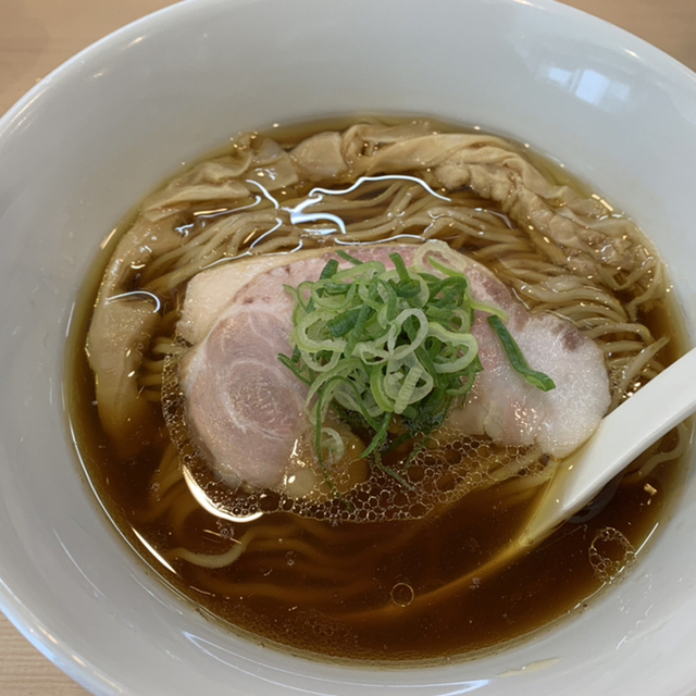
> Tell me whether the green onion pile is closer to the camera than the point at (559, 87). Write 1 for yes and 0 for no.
1
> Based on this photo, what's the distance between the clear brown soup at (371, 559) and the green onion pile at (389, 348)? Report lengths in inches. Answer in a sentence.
The actual distance between the clear brown soup at (371, 559) and the green onion pile at (389, 348) is close to 2.1 inches.
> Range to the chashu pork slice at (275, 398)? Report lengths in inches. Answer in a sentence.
The chashu pork slice at (275, 398) appears at a camera distance of 8.4 inches.
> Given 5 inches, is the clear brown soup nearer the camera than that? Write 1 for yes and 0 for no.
0
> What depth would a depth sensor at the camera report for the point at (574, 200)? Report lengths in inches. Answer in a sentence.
The distance between the lens and the point at (574, 200) is 9.9 inches.
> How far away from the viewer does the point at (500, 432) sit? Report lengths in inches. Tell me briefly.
The point at (500, 432) sits 8.7 inches from the camera.
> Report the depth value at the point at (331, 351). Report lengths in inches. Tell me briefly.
The point at (331, 351) sits 8.1 inches from the camera.
